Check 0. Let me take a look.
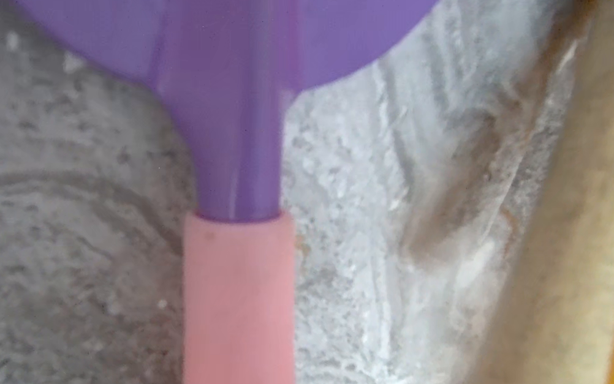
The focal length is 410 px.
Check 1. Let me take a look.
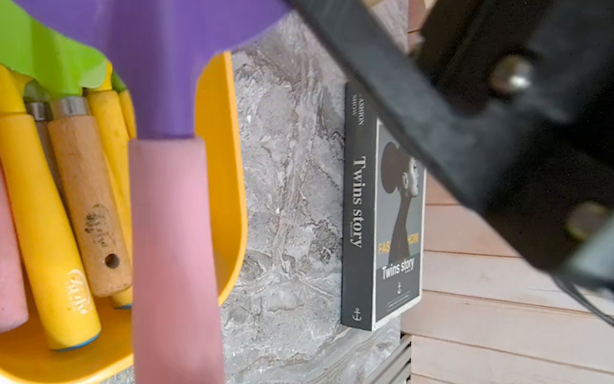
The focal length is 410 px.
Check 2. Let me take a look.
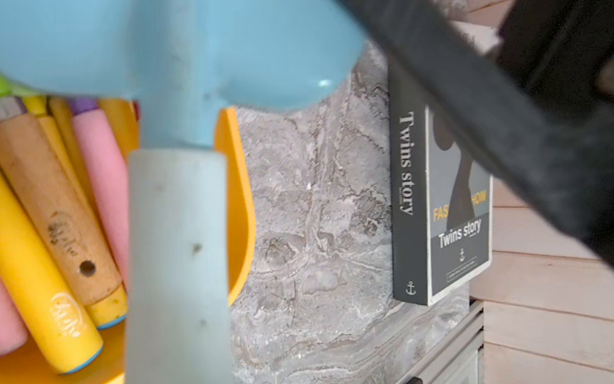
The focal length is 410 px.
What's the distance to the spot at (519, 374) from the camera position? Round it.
The estimated depth of the spot at (519, 374) from the camera is 27 inches.
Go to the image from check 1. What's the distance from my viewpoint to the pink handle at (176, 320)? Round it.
The estimated depth of the pink handle at (176, 320) from the camera is 3 inches.
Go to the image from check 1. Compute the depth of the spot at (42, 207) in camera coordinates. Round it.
The estimated depth of the spot at (42, 207) from the camera is 6 inches.
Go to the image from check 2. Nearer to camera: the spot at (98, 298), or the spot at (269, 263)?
Looking at the spot at (98, 298) and the spot at (269, 263), the camera sits closer to the spot at (98, 298).
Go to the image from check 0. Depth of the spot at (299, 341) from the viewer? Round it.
Seen from the camera, the spot at (299, 341) lies at a depth of 4 inches.
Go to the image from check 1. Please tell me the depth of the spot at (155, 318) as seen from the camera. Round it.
The spot at (155, 318) is at a depth of 3 inches.
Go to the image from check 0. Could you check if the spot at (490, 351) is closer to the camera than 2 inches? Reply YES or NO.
NO
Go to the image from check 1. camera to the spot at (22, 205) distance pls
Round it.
The distance from the camera to the spot at (22, 205) is 6 inches.
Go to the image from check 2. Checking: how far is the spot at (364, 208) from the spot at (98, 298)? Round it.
Straight-line distance, the spot at (364, 208) to the spot at (98, 298): 12 inches.
